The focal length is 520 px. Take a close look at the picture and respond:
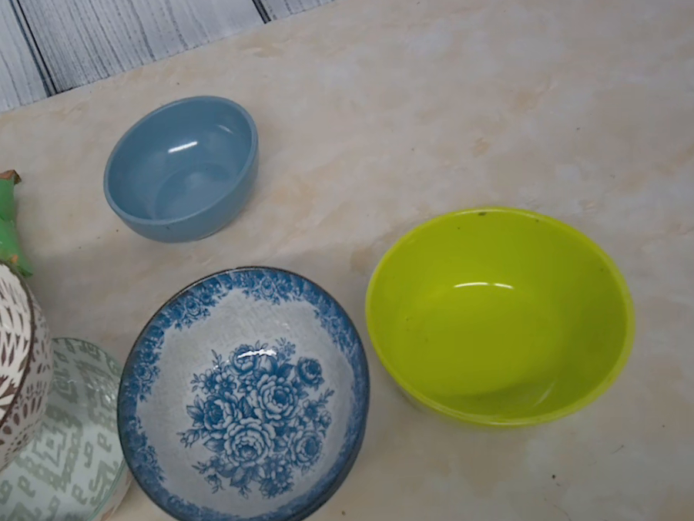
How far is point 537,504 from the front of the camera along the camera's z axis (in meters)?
0.26

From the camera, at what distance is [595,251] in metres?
0.28

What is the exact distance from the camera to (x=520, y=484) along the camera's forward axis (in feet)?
0.87

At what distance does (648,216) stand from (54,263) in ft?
1.28

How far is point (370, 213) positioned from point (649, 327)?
0.16 m

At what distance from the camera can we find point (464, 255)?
308 mm

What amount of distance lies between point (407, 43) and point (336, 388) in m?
0.30

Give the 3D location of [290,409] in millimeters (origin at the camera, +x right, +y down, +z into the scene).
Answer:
(-29, 71, 257)

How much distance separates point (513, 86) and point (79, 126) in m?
0.36

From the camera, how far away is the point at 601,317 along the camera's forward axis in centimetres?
27.0

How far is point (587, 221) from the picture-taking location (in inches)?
13.68

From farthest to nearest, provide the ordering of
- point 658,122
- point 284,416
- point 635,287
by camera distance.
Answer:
point 658,122, point 635,287, point 284,416

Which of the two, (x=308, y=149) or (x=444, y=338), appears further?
(x=308, y=149)

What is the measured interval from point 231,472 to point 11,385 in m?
0.12

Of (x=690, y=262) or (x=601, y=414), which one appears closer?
(x=601, y=414)

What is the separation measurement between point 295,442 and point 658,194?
25.1 cm

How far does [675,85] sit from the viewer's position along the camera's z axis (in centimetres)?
40.1

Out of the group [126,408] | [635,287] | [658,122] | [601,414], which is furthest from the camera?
[658,122]

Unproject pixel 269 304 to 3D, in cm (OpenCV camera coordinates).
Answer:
(-4.0, 2.1, 25.8)

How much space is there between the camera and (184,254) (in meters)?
0.36

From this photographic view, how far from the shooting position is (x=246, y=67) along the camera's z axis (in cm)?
46.5

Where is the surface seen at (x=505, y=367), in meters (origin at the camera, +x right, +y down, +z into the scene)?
(0.077, 0.053, 0.291)

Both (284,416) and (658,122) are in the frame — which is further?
(658,122)
